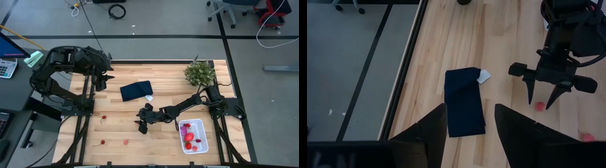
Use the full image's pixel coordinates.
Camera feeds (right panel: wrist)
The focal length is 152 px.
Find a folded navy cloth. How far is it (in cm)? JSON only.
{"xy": [465, 101], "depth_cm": 48.7}
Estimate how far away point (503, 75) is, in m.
0.507
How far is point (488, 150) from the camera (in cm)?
44.4
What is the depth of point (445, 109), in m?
0.095
